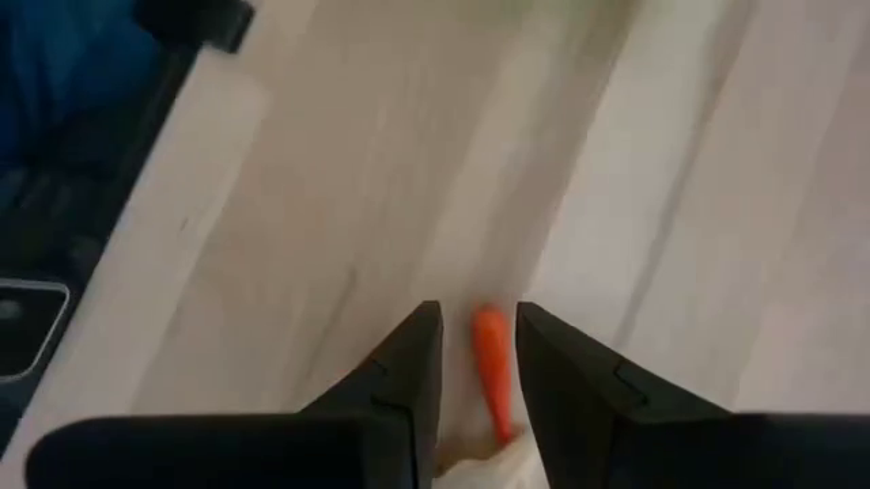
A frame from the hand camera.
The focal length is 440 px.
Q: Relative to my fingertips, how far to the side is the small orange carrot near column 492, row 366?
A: Right by 1.2 cm
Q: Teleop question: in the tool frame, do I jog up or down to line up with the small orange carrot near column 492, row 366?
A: Down
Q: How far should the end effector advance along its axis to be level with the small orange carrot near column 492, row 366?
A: 5.4 cm
